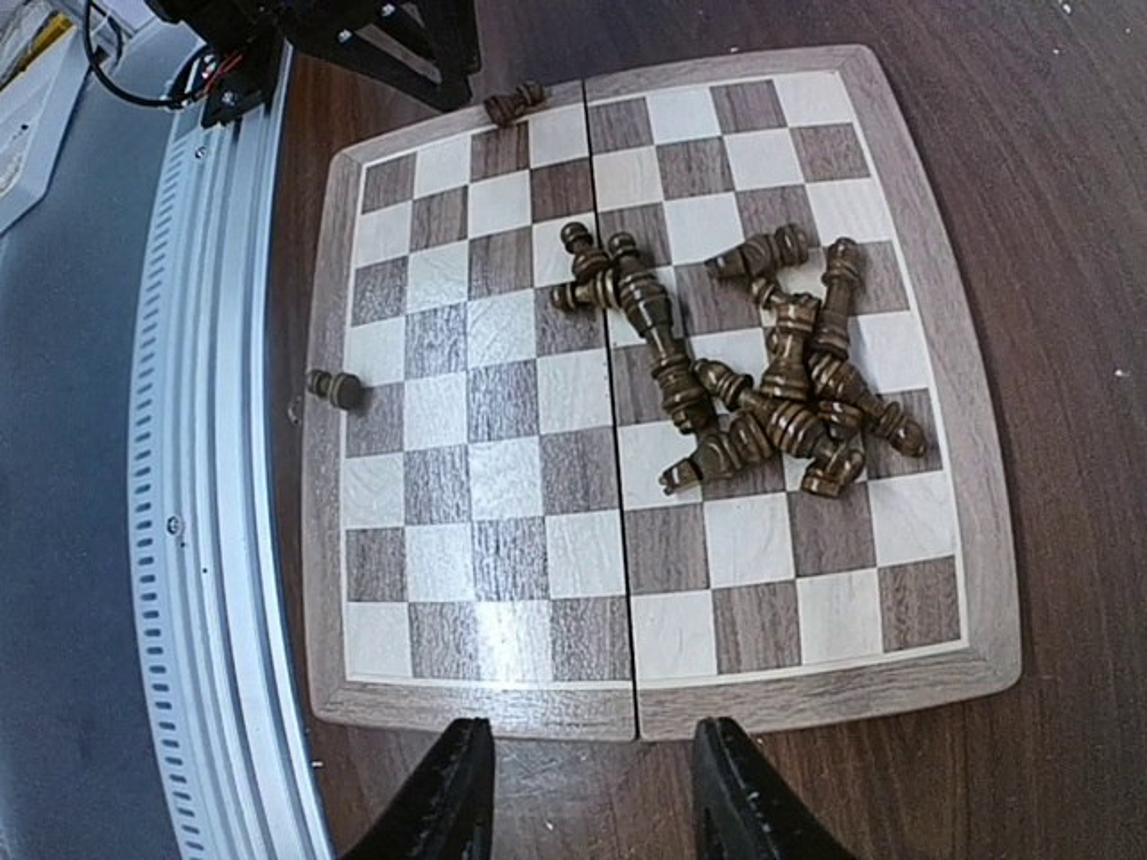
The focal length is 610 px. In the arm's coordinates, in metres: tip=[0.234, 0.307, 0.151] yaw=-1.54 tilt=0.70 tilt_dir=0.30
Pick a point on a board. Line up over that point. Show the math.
Board: pixel (504, 568)
Going straight down, the gripper lands at: (663, 663)
Gap right in the image ≈ -0.058 m
Gap up in the image ≈ 0.035 m
Image right, in the arm's axes = (cos(yaw), sin(yaw)) = (cos(-1.54), sin(-1.54)) = (0.031, -1.000)
Image up, in the arm's axes = (-sin(yaw), cos(yaw)) = (1.000, 0.031)
Move = gap right × image right + gap up × image up = -0.058 × (0.031, -1.000) + 0.035 × (1.000, 0.031) = (0.033, 0.059) m
Goal = tip + move = (0.234, 0.307) + (0.033, 0.059) = (0.267, 0.366) m
Length of the move = √(0.033² + 0.059²) = 0.068 m
Lined up before moving (within 0.02 m)? 0.068 ≥ 0.02, so no
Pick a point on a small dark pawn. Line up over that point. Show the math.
Small dark pawn: pixel (504, 108)
Going straight down, the gripper lands at: (663, 663)
Gap right in the image ≈ -0.060 m
Gap up in the image ≈ 0.241 m
Image right, in the arm's axes = (cos(yaw), sin(yaw)) = (cos(-1.54), sin(-1.54)) = (0.031, -1.000)
Image up, in the arm's axes = (-sin(yaw), cos(yaw)) = (1.000, 0.031)
Move = gap right × image right + gap up × image up = -0.060 × (0.031, -1.000) + 0.241 × (1.000, 0.031) = (0.239, 0.067) m
Goal = tip + move = (0.234, 0.307) + (0.239, 0.067) = (0.473, 0.374) m
Length of the move = √(0.239² + 0.067²) = 0.248 m
Lined up before moving (within 0.02 m)? 0.248 ≥ 0.02, so no
